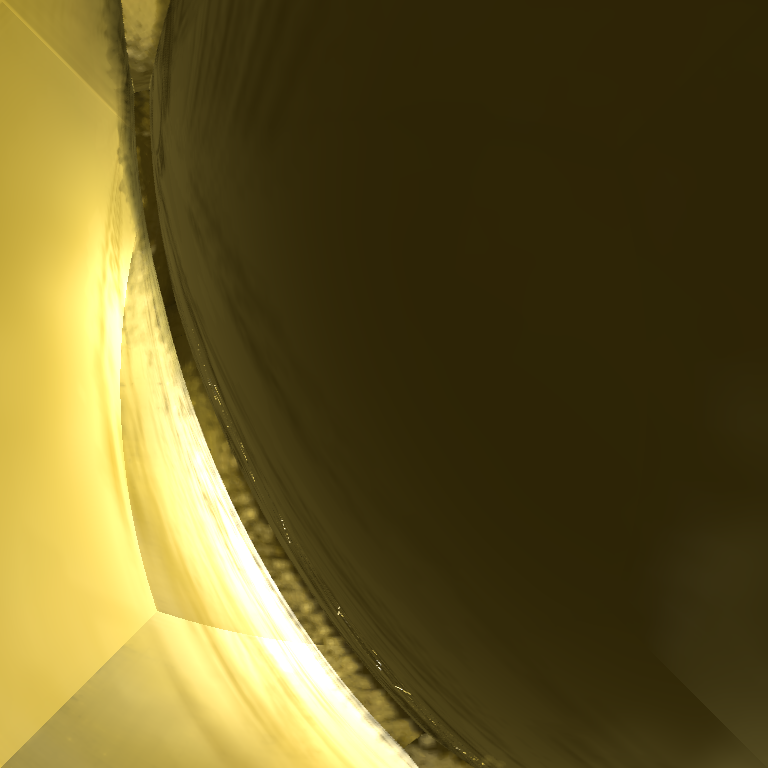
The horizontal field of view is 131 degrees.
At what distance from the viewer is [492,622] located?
142 mm

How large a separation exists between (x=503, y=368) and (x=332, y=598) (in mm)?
900

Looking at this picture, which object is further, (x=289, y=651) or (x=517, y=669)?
(x=289, y=651)

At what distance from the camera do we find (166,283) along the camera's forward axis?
3324mm

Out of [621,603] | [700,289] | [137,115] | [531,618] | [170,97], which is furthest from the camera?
[137,115]

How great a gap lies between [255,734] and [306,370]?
26.2 centimetres

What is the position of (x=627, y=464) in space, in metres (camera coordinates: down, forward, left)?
(0.020, 0.065, -0.059)

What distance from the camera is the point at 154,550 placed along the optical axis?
0.191 metres

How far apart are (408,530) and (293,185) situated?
20.0 centimetres

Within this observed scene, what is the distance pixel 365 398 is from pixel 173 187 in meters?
0.958

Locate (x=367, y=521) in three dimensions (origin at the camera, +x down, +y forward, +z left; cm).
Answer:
(10.3, 23.7, 1.2)

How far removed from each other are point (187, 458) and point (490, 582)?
0.768 metres

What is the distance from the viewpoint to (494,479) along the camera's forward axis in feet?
0.355

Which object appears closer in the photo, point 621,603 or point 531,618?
point 621,603

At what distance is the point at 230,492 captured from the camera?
2065 millimetres

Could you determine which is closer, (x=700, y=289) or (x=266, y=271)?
(x=700, y=289)

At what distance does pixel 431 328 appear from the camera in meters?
0.108

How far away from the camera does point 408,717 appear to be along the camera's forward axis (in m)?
1.187

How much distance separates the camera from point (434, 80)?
0.065m

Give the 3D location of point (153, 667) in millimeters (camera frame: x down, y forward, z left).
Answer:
(132, 89, 108)

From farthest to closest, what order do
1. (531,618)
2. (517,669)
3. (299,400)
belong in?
(299,400) > (517,669) > (531,618)

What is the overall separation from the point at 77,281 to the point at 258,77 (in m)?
0.235

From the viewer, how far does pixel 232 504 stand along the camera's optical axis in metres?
1.943
